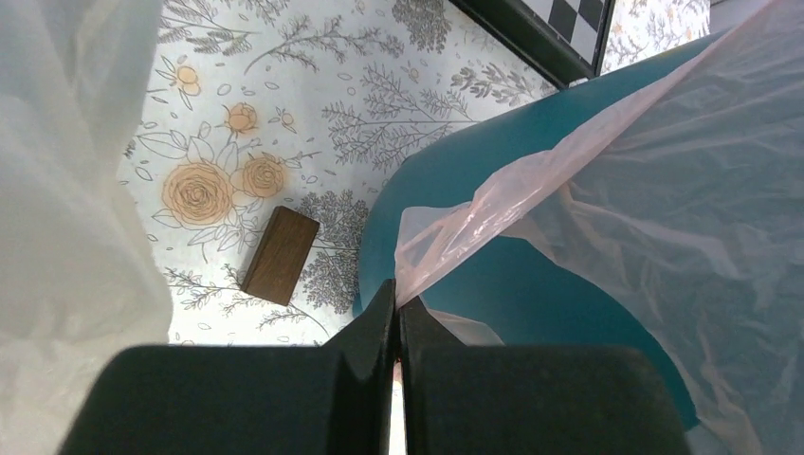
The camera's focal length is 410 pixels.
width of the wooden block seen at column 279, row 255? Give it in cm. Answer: 3.2 cm
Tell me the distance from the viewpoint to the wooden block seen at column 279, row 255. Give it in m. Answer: 0.262 m
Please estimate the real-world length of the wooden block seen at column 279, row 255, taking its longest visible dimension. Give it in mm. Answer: 60 mm
